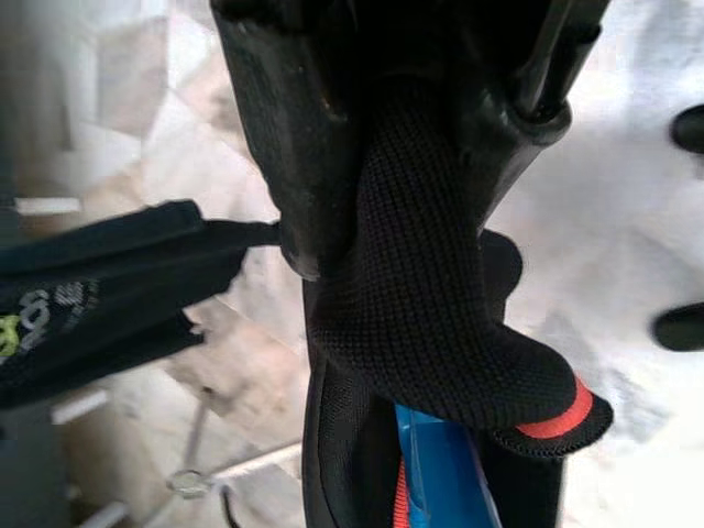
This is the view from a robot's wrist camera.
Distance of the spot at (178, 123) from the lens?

101.1 centimeters

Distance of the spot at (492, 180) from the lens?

6.4 centimeters

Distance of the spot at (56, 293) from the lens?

47.5 centimeters

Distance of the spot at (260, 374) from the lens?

103.3 centimeters

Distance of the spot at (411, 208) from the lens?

5.5 centimeters

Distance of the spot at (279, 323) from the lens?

98.5 centimeters

